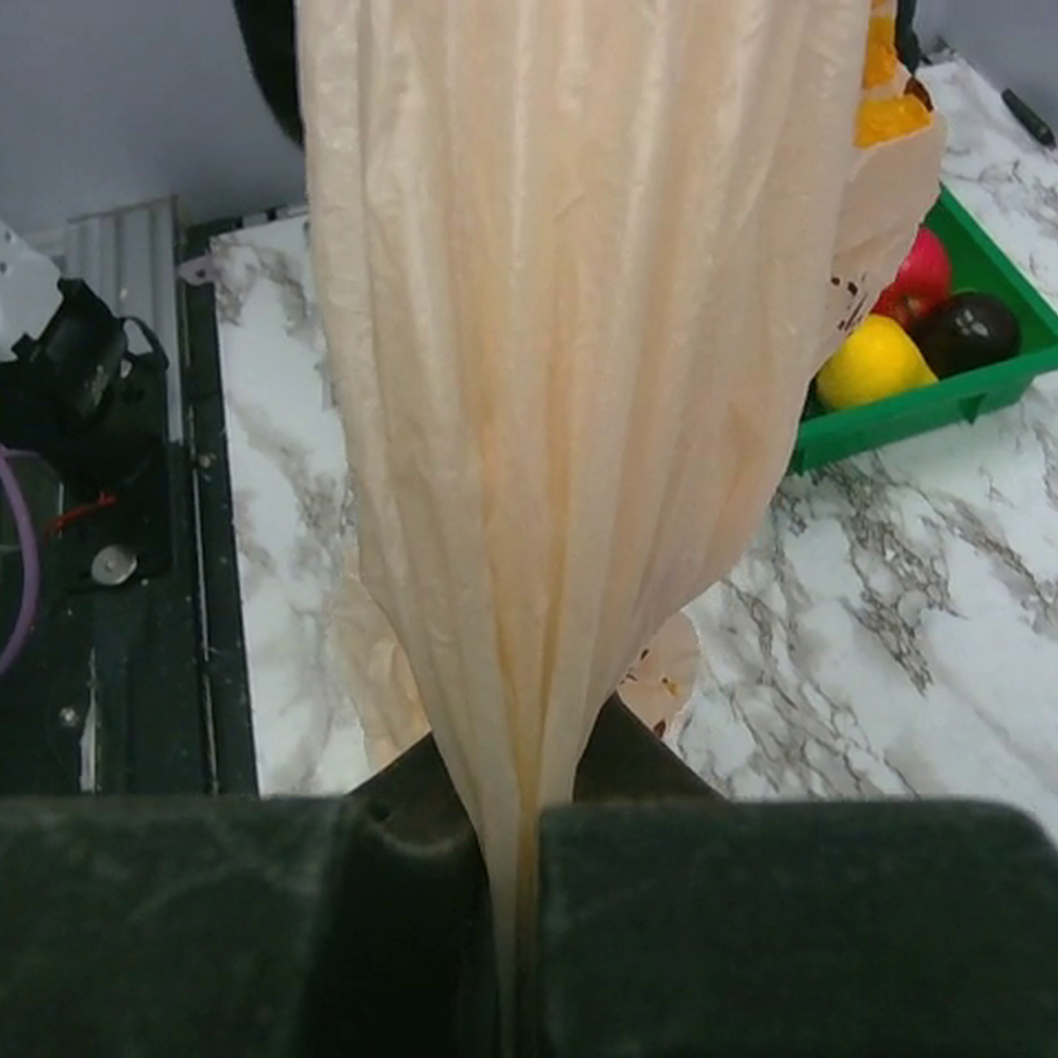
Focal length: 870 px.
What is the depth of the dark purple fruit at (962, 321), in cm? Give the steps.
Physical size ≈ 5.1 cm
Edge pixels: (953, 295), (977, 366)
Size in pixels = sqrt((977 - 953)^2 + (366 - 295)^2) = 75 px
Depth = focal length * physical size / size in pixels = 870 * 5.1 / 75 = 59.2 cm
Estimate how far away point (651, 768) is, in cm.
8.6
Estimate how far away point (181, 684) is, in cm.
52.3
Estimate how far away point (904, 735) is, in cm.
48.0
